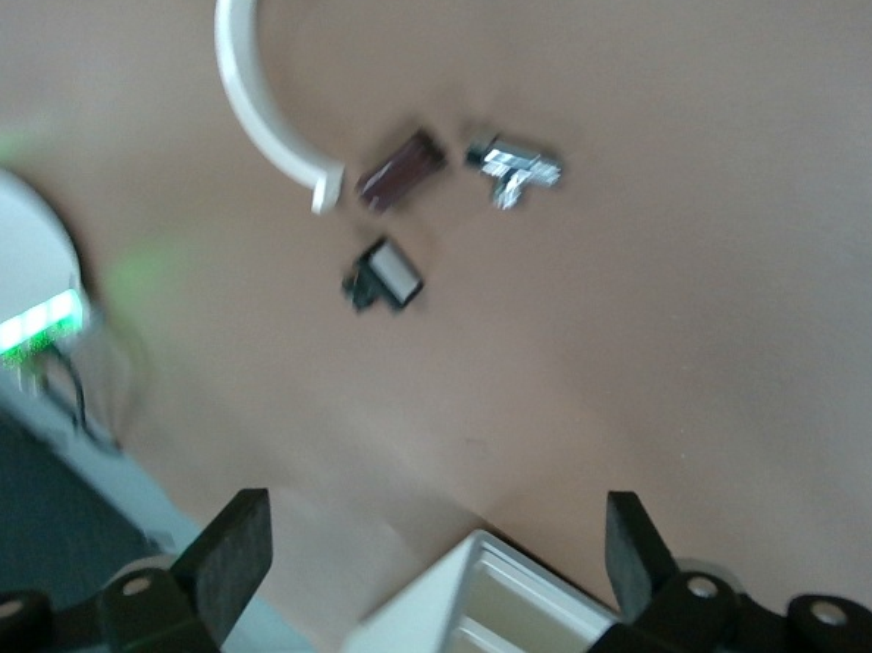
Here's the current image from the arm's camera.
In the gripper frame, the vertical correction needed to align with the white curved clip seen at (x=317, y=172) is 0.135 metres up.
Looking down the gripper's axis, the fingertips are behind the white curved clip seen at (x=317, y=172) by 0.245 metres.
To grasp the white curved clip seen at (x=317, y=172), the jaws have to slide left.
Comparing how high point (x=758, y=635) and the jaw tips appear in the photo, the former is lower.
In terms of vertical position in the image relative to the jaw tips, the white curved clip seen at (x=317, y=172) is further up.
